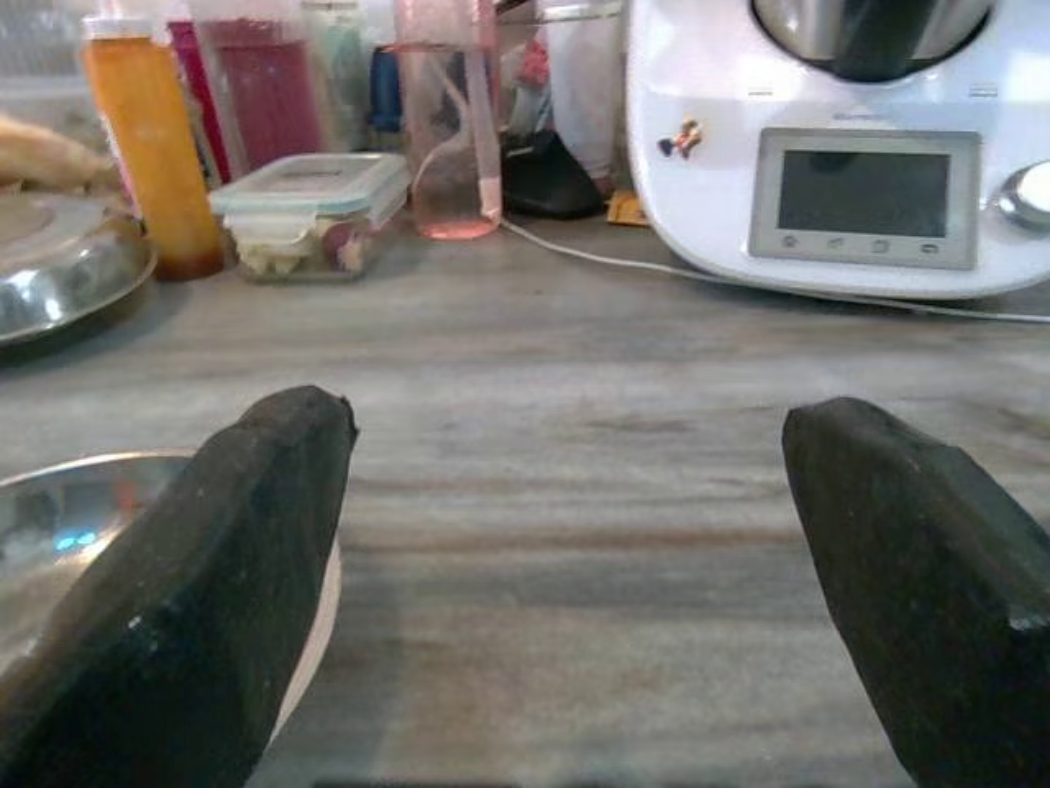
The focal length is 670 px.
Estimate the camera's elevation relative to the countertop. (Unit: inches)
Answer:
Approx. 6.7 in.
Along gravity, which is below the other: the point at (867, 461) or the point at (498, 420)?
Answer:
The point at (498, 420).
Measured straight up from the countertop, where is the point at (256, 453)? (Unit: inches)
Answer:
Approx. 5.0 in.
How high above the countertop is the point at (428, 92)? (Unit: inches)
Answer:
Approx. 4.2 in.
